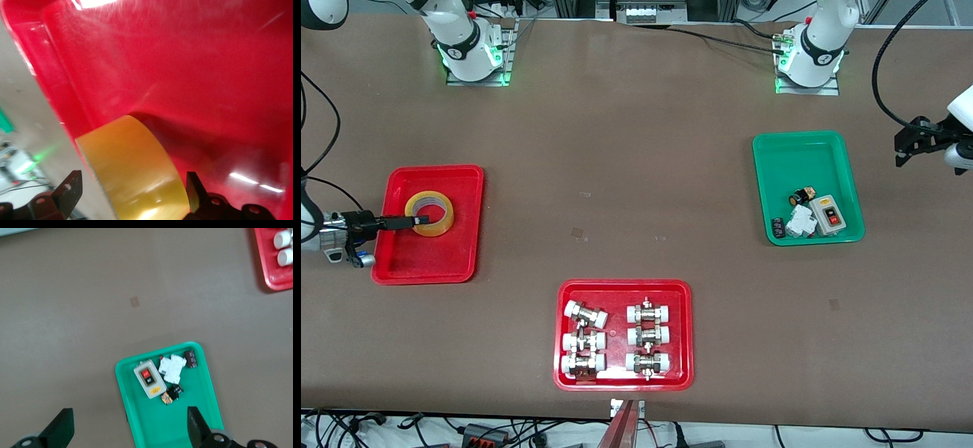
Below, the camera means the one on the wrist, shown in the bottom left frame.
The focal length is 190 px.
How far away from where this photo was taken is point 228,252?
0.563 meters

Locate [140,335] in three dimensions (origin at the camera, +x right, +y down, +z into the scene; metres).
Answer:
(-0.019, -0.009, 0.586)

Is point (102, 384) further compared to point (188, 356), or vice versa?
point (102, 384)

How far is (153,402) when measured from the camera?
1.937ft

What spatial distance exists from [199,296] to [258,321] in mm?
187

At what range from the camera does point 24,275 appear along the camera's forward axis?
1.963 feet

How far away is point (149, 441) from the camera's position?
59.6 centimetres

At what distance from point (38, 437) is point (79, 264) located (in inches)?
22.61

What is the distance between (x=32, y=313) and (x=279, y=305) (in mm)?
753

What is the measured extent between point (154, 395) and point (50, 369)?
1.119 ft

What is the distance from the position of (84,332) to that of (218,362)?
418mm

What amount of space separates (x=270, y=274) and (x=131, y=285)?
406 mm

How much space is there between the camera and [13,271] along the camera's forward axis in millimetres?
600

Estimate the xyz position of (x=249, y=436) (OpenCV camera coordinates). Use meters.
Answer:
(0.311, 0.297, 0.579)

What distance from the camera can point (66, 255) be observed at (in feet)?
1.931

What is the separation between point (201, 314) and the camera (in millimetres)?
574

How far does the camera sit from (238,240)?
560 mm

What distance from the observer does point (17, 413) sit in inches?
24.30

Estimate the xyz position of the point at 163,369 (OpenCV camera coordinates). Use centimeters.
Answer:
(4.9, 9.1, 55.4)
